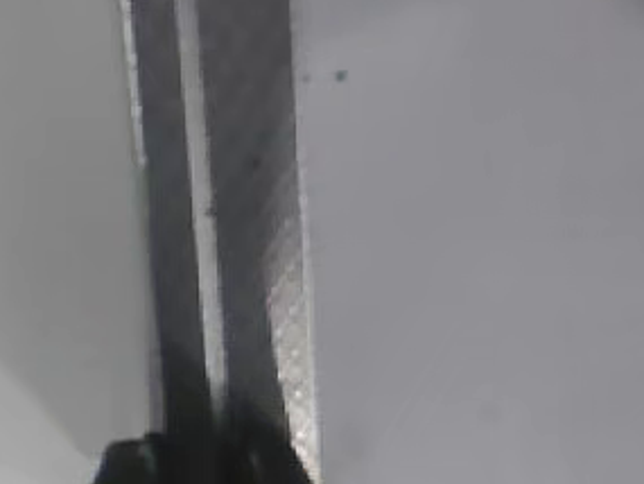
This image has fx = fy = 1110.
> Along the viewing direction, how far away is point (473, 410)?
About 4.9 in.
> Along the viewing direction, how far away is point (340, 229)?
About 4.5 in.
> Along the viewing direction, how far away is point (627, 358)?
About 5.0 in.
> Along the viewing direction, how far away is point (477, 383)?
About 4.9 in.
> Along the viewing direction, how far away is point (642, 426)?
About 5.2 in.
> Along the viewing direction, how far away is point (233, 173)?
About 4.3 in.
